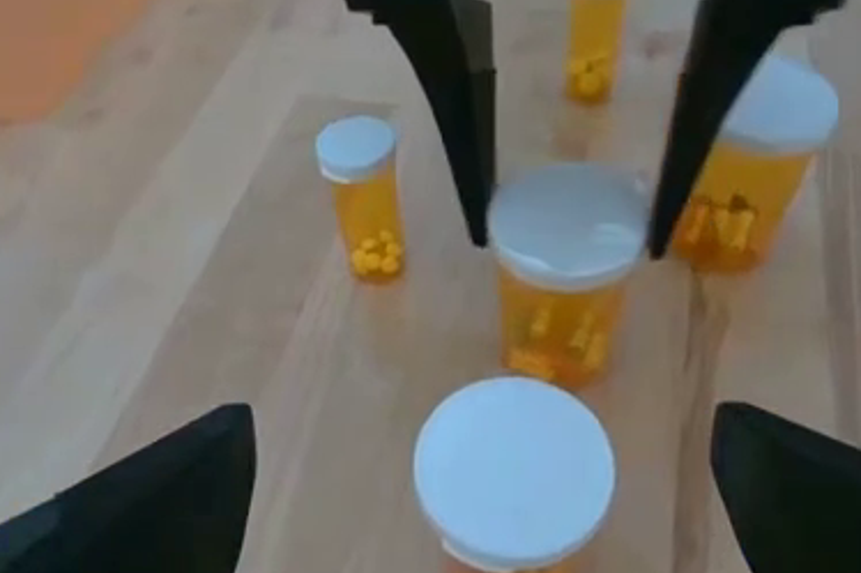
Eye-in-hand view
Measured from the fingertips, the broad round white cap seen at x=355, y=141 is 6 in away.
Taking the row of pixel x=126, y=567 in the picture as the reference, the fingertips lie above it.
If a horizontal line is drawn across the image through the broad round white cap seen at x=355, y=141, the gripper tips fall below it.
